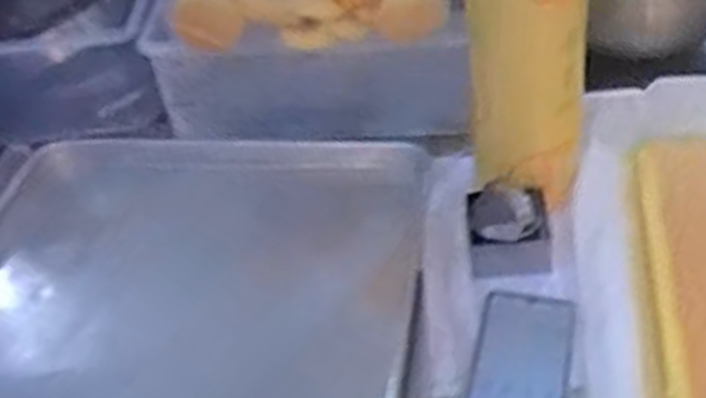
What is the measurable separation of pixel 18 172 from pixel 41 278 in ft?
0.428

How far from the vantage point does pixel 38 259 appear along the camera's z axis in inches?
35.29

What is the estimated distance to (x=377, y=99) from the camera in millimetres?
940

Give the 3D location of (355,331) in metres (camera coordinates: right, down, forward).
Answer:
(0.004, 0.106, 0.782)

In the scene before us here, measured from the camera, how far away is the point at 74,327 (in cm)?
83.9

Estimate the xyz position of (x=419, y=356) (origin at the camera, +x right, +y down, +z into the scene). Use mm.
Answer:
(53, 121, 743)

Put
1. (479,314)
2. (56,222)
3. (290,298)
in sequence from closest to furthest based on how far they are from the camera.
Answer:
(479,314), (290,298), (56,222)

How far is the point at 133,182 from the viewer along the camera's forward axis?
3.140ft

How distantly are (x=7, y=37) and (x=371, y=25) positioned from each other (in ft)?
1.197

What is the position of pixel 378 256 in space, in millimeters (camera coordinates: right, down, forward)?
(24, 49, 835)

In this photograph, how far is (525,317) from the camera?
2.454ft

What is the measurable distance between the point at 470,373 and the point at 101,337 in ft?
1.031

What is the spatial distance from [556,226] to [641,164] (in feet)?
0.328

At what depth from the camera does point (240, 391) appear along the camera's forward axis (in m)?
0.771

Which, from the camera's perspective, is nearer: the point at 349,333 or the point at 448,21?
the point at 349,333

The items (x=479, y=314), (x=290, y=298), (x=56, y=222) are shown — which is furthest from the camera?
(x=56, y=222)

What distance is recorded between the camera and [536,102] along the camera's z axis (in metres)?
0.767

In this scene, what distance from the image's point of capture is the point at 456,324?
754 millimetres

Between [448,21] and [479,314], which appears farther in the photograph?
[448,21]

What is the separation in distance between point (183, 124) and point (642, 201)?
0.469 metres

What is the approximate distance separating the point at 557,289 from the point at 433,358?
0.383 ft

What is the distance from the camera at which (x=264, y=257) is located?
0.878 metres

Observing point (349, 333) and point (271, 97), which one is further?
point (271, 97)
